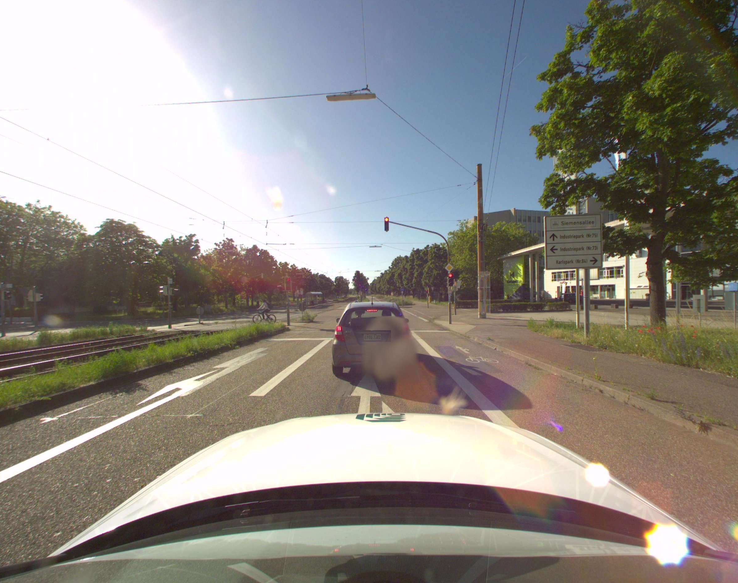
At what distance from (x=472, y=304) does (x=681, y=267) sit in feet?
106

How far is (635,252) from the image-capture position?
11287 millimetres

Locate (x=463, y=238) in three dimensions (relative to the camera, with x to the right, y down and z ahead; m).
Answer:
(17.39, -9.58, 54.70)

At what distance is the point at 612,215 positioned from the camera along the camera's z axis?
950cm

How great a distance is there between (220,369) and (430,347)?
612 cm

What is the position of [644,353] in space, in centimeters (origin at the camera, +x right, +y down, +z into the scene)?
(682, 152, 721)

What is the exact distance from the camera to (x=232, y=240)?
5653cm

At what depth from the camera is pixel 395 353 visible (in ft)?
18.8

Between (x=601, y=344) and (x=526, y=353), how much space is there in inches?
108

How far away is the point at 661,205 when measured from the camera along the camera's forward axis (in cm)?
1005

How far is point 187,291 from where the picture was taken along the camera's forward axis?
44731 millimetres

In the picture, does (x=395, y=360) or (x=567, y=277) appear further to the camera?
(x=567, y=277)

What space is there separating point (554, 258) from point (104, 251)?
1883 inches

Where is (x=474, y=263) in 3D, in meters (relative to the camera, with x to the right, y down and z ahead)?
(19.08, -4.99, 53.77)

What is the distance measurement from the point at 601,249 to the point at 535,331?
13.2 ft

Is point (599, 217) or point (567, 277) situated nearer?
point (599, 217)

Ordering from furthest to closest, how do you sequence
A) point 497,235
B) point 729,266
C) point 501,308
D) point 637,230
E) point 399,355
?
1. point 497,235
2. point 501,308
3. point 637,230
4. point 729,266
5. point 399,355

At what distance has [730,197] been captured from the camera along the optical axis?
821 cm

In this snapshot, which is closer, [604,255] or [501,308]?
[604,255]

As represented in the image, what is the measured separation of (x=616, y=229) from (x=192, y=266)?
171 feet

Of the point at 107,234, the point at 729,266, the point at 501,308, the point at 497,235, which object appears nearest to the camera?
the point at 729,266

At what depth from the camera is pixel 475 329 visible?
14.8 meters

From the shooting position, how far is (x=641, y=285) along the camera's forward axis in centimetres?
5640
